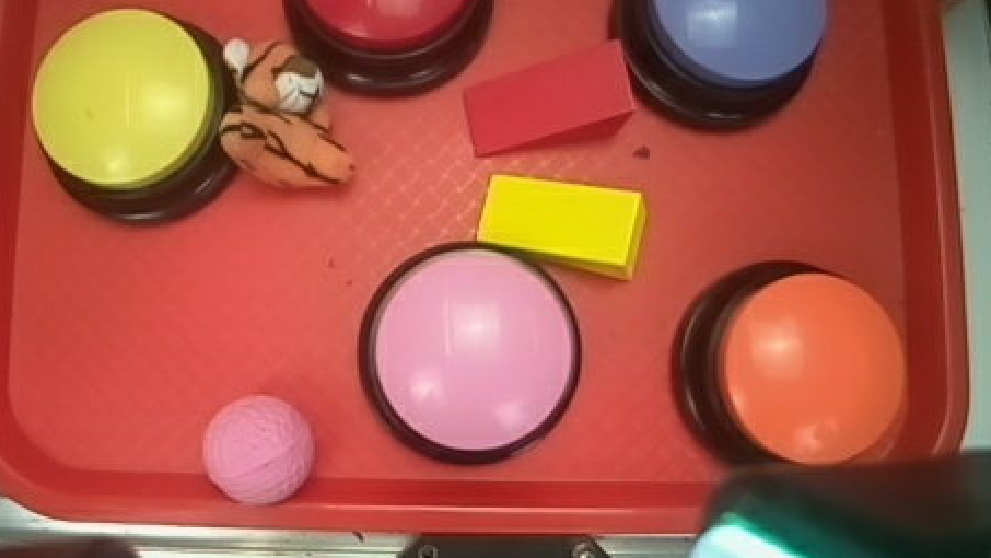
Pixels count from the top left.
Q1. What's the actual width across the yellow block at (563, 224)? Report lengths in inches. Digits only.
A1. 1.3

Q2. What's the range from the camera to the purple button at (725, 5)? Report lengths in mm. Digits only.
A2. 272

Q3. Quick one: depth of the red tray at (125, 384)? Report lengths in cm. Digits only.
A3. 29.6

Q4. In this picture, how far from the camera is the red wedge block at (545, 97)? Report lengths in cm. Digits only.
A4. 28.9

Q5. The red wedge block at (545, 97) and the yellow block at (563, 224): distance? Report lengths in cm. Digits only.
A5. 5.2

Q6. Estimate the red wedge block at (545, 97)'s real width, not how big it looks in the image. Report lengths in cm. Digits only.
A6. 3.3

